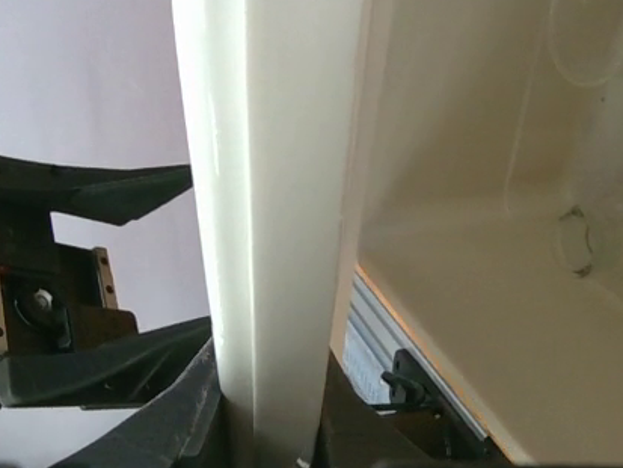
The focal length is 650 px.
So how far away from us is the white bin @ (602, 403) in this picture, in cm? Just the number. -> 28.3
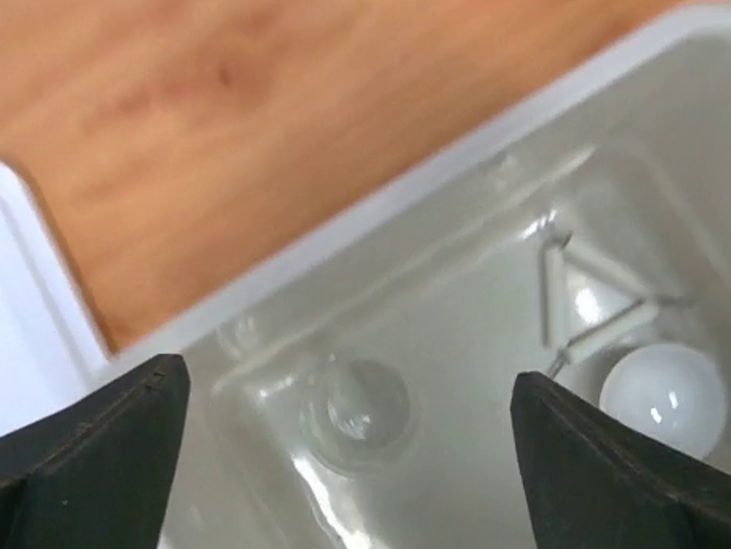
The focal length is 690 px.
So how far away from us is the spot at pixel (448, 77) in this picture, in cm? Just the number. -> 38.8
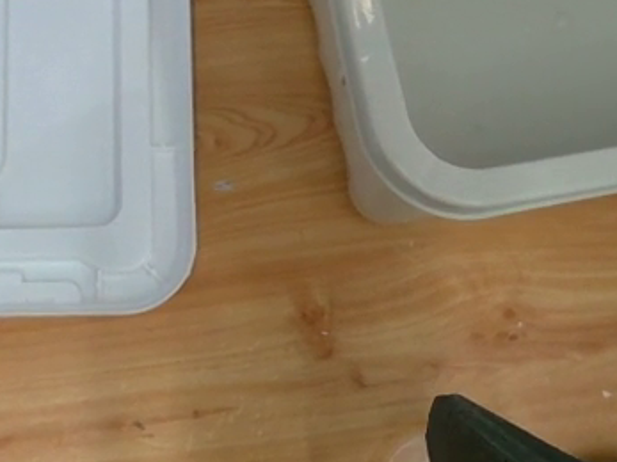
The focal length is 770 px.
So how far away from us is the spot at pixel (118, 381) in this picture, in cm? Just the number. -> 34.2
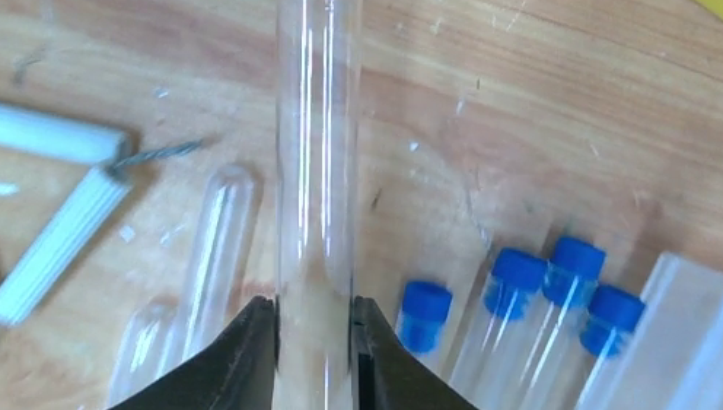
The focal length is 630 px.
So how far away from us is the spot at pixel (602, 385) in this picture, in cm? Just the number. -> 17.1
